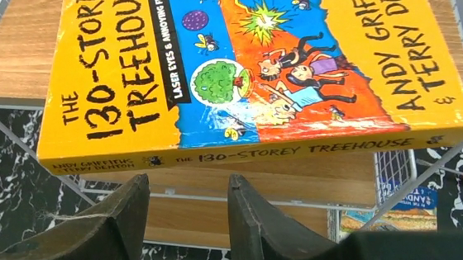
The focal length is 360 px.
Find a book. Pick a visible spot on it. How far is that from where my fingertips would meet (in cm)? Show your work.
Where the fingertips would meet: at (185, 181), depth ≈ 14.9 cm
Book: at (250, 49), depth ≈ 17.9 cm
Forward = object depth - fingertip depth = 17.9 - 14.9 = 3.0 cm
Right of the fingertips ≈ 3.1 cm
Down from the fingertips ≈ -6.3 cm
Total distance = sqrt(forward^2 + right^2 + down^2) = sqrt(3.0^2 + 3.1^2 + (-6.3)^2) = 7.6 cm
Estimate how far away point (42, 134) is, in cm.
17.0
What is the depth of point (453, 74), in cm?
16.3
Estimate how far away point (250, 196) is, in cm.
11.3
